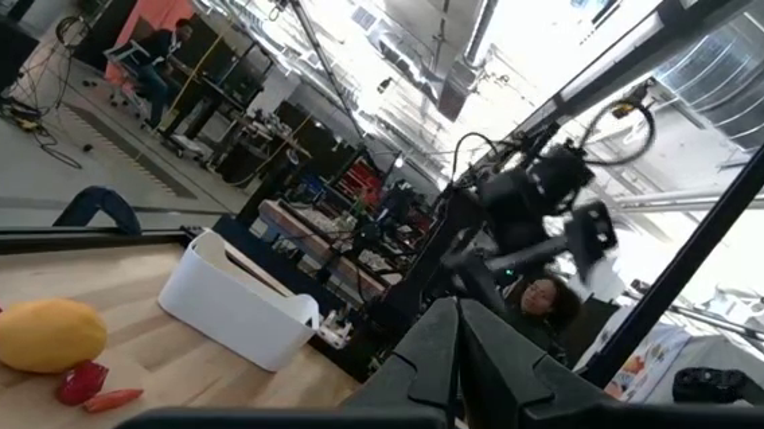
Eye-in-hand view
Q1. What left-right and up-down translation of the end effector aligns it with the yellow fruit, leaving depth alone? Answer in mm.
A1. left: 286 mm, then down: 114 mm

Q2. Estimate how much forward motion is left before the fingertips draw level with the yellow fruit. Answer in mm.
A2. about 179 mm

